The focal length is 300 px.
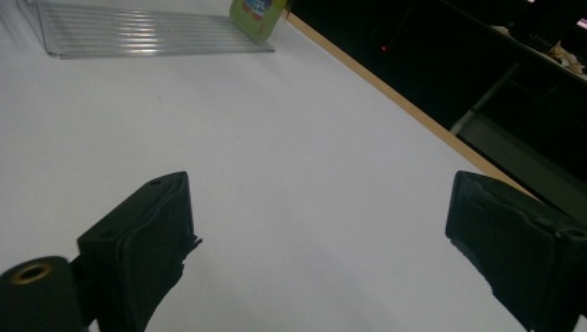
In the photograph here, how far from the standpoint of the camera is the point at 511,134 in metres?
1.453

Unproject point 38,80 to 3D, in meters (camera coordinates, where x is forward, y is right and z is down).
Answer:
(0.218, -0.186, -0.062)

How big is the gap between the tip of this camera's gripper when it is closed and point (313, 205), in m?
0.124

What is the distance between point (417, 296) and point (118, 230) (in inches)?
8.19

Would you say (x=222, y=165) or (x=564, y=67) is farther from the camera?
(x=564, y=67)

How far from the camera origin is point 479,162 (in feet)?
1.451

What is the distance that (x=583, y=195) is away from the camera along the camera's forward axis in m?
1.318

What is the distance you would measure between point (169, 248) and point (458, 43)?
1754 mm

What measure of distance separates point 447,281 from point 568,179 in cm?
158.1

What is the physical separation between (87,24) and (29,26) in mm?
46

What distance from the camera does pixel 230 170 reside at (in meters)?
0.227

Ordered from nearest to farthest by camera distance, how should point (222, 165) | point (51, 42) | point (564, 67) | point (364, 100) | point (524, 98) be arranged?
1. point (222, 165)
2. point (51, 42)
3. point (364, 100)
4. point (564, 67)
5. point (524, 98)

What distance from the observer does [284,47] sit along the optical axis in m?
0.427

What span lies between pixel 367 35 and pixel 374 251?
1.592 m

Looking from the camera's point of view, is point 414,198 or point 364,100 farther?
point 364,100

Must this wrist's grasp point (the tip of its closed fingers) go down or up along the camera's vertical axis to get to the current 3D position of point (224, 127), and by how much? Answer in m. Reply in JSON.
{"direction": "up", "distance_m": 0.039}

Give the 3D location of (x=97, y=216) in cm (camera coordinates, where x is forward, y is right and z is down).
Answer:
(16.7, -10.9, 2.8)

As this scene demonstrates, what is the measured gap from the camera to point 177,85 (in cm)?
27.6

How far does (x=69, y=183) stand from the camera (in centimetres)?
17.4

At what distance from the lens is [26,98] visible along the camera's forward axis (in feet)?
0.669

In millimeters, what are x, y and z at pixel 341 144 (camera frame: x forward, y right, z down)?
(308, 49, -22)

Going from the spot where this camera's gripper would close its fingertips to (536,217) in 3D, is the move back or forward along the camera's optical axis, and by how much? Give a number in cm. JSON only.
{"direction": "back", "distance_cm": 4.7}

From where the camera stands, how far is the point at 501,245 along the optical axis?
0.238 ft

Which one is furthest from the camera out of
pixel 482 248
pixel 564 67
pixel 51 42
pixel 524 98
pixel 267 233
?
pixel 524 98

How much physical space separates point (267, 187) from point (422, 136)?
25.5 cm

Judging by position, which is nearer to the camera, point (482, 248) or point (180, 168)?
point (482, 248)

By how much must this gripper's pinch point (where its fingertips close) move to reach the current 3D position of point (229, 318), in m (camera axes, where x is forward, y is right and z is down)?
(0.043, -0.042, 0.073)
